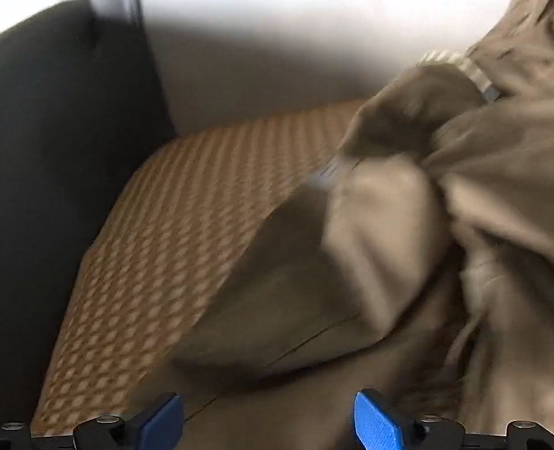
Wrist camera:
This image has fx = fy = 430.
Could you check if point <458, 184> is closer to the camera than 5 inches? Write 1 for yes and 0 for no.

0

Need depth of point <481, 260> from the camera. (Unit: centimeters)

Somewhere near 20.6 centimeters.

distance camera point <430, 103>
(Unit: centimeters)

That's 33.3 centimeters.

